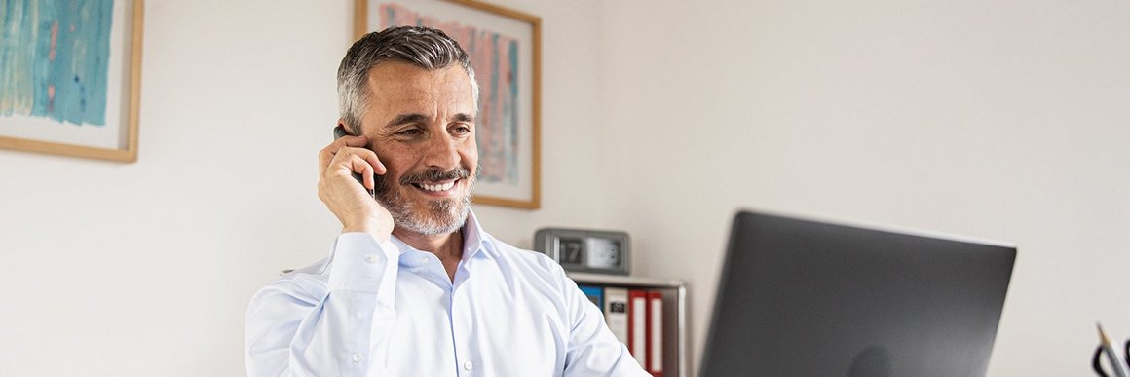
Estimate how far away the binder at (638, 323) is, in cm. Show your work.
Edges: (637, 290), (637, 361)
Real size ≈ 20.5 cm
Apparent size = 361 - 290 = 71 px
Focal length ≈ 1010 px
Depth = focal length * real size / apparent size = 1010 * 20.5 / 71 = 291.6 cm
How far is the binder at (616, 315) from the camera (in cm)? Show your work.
Edges: (619, 287), (619, 341)
Real size ≈ 15.2 cm
Apparent size = 341 - 287 = 54 px
Depth = focal length * real size / apparent size = 1010 * 15.2 / 54 = 284.3 cm
